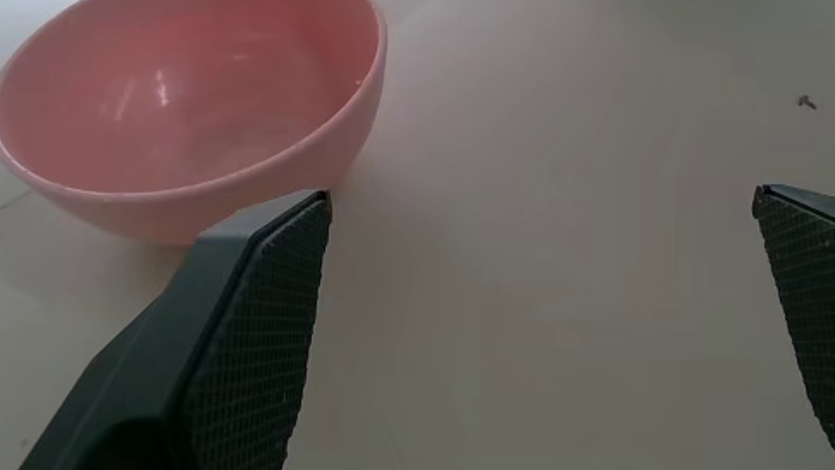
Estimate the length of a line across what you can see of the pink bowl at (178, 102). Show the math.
Physical size ~ 12.4 cm
Edge pixels: (9, 168), (384, 23)
Size in the image = sqrt((384 - 9)**2 + (168 - 23)**2) = 402 px
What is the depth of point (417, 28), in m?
0.341
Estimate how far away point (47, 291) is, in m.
0.243
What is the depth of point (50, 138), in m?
0.239
